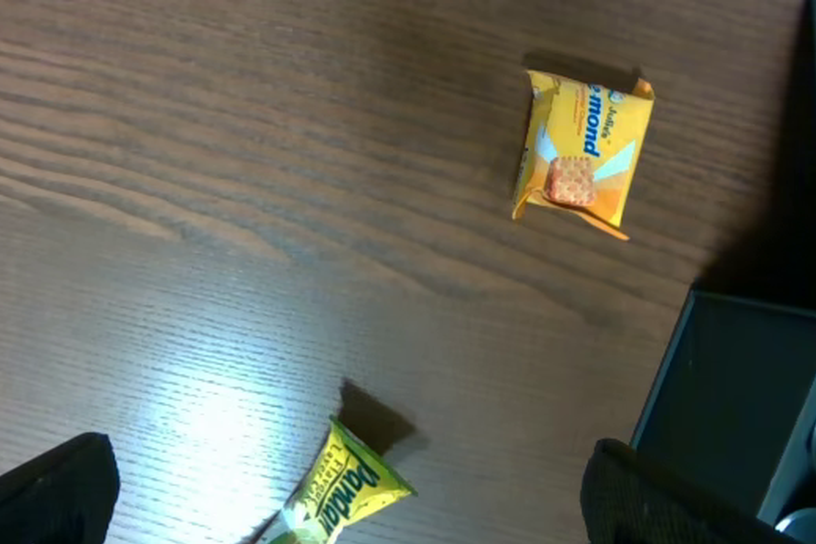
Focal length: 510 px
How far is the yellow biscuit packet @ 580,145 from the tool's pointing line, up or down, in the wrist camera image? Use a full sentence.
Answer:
In the end effector's frame, the yellow biscuit packet @ 580,145's up/down displacement from the approach line is 0.026 metres up.
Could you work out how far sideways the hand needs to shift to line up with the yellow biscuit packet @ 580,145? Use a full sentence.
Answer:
Taken left-right from the claw, the yellow biscuit packet @ 580,145 is located 0.109 metres to the right.
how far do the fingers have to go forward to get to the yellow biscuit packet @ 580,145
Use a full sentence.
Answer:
Measured along the approach axis, the fingertips are short of the yellow biscuit packet @ 580,145 by 0.169 metres.
